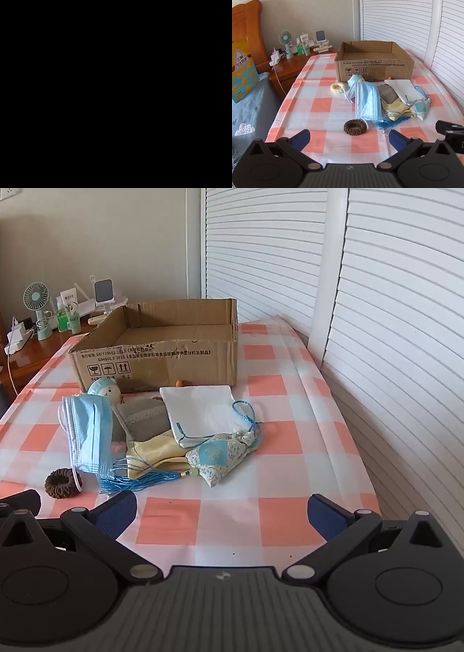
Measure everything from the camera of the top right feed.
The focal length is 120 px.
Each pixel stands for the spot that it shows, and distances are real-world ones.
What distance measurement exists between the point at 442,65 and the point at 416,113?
344 millimetres

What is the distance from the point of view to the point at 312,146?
22.8 cm

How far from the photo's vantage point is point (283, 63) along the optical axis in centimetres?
73.1

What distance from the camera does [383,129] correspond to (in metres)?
0.25

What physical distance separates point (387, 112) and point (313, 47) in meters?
0.82

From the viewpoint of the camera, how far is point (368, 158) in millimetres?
200

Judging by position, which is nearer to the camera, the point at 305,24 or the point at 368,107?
the point at 368,107

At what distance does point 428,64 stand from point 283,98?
872mm

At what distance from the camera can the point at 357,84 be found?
25.5 centimetres

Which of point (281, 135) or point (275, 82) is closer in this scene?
point (281, 135)

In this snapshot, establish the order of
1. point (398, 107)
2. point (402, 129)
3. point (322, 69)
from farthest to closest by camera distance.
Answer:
1. point (322, 69)
2. point (398, 107)
3. point (402, 129)

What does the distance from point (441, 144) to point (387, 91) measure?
9.56 inches

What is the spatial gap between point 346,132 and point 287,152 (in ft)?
0.60

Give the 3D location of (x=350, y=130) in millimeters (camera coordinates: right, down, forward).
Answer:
(6, 74, 234)

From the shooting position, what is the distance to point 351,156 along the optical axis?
0.678ft

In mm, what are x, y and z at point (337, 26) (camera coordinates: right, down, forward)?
(-95, -623, 982)

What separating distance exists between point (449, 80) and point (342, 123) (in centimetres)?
49.1

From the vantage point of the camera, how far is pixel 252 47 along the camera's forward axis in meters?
0.60

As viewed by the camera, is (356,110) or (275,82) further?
(275,82)

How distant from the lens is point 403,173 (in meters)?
0.05

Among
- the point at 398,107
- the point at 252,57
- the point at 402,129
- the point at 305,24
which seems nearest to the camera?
the point at 402,129

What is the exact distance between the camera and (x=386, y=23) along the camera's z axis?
0.71 meters

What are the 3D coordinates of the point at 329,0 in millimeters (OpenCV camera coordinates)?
(-161, -812, 804)
